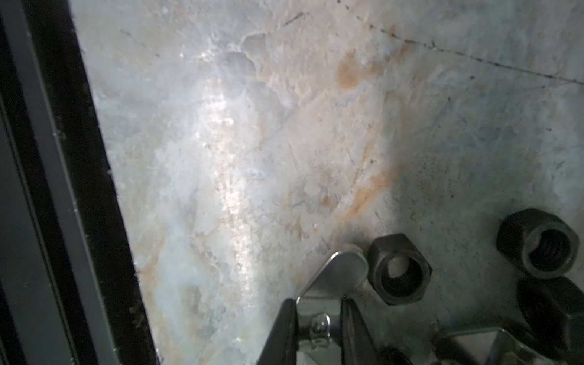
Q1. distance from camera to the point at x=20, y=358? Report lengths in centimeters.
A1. 11.9 cm

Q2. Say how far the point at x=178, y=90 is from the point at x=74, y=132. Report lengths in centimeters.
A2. 4.2 cm

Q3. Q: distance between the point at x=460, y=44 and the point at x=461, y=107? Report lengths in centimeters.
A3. 2.1 cm

